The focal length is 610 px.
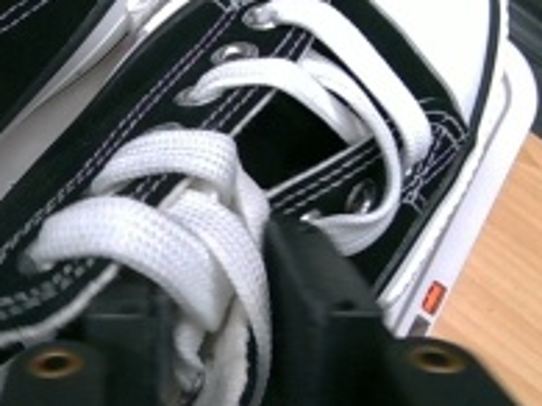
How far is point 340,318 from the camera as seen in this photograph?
75 millimetres

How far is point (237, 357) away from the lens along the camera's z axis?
91 millimetres

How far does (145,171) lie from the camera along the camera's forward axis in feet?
0.311

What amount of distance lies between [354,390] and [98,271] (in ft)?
0.123

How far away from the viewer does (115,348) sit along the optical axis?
0.074m

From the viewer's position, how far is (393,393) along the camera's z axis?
2.67 inches

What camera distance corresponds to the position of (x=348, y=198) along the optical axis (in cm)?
12.7

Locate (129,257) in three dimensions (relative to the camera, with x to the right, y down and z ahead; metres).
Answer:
(-0.020, 0.008, 0.084)

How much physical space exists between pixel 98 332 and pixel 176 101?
5.3cm

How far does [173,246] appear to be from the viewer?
0.087 m

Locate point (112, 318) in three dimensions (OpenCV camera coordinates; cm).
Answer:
(-2.0, 1.5, 7.5)

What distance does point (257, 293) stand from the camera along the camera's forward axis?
9.1 centimetres

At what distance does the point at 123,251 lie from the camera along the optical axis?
84 millimetres

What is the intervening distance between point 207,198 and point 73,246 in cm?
2.2

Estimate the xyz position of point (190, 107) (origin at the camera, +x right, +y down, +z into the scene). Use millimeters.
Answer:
(-15, -18, 113)
